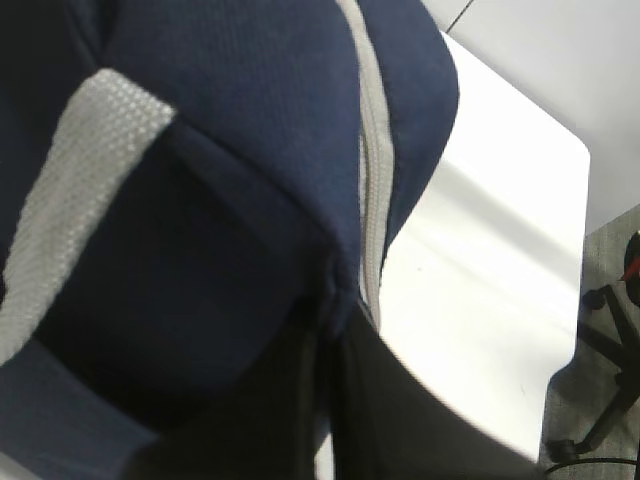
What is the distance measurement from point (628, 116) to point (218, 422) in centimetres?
78.6

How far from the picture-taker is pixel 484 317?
43.1cm

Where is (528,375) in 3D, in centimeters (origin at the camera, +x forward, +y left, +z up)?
(41.3, -17.4, -12.7)

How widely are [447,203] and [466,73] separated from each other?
0.921 ft

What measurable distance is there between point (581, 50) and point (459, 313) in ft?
1.484

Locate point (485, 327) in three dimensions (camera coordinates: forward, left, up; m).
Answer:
(0.424, -0.142, -0.089)

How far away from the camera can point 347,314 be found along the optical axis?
0.350 feet

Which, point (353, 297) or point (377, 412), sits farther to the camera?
point (353, 297)

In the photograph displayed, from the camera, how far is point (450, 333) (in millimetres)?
403

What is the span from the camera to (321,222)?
106mm

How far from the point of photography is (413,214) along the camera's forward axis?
1.537 feet

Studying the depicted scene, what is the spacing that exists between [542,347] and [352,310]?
0.393 m

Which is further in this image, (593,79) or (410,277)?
(593,79)

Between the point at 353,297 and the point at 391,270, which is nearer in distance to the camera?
the point at 353,297

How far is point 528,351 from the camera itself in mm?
430

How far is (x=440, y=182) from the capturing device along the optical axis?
517mm

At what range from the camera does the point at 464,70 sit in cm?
69.7
